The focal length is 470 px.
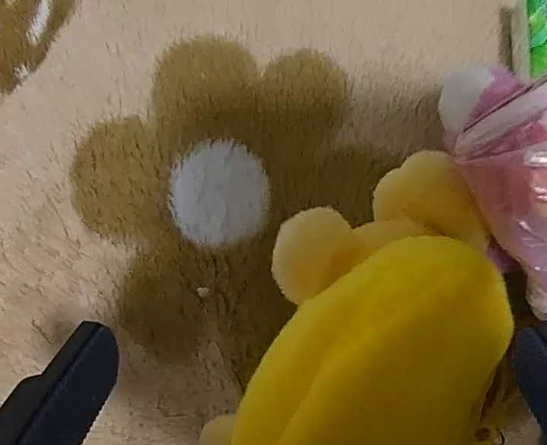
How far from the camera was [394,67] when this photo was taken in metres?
0.157

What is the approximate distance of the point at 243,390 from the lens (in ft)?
0.470

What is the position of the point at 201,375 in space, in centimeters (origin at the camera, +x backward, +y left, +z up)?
(-14.6, 2.4, -5.0)

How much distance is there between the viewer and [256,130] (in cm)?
15.8

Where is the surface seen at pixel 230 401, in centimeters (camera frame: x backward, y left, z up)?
(-14.4, 1.5, -5.8)

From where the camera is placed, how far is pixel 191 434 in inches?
5.70

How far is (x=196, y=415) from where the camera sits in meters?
0.146

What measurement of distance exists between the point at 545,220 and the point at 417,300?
33 mm

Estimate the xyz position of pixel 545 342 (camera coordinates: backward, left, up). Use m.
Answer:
(-0.089, -0.059, -0.028)

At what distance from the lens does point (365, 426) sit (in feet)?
0.270

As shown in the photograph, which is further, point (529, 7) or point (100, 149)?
point (100, 149)

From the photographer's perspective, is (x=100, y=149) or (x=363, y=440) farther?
(x=100, y=149)

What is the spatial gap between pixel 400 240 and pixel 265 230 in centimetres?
6.3

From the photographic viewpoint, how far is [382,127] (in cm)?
15.3

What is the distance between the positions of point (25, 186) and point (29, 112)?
0.111ft

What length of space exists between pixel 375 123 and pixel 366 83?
16 millimetres

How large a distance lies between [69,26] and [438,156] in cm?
16.8

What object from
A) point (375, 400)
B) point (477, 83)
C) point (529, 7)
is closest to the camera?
point (375, 400)

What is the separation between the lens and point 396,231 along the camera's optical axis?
10.3 cm

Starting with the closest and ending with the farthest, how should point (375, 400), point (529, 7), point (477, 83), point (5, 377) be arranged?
1. point (375, 400)
2. point (477, 83)
3. point (529, 7)
4. point (5, 377)

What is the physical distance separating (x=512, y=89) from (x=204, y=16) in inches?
4.85

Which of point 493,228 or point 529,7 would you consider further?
point 529,7

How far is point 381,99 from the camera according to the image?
0.155 metres
